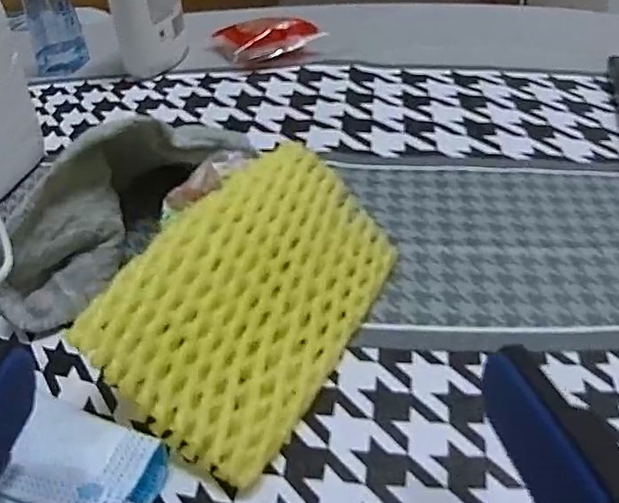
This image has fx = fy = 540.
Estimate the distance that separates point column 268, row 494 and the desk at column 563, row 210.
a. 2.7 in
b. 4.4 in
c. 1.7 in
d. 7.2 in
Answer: d. 7.2 in
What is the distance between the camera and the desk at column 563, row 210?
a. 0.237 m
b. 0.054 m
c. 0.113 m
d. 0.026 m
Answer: a. 0.237 m
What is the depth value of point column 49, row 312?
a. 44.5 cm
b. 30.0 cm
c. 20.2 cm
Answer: c. 20.2 cm
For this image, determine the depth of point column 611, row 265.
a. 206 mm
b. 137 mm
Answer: a. 206 mm
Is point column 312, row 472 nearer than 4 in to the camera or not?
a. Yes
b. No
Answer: b. No
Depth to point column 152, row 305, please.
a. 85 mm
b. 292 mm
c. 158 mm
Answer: c. 158 mm
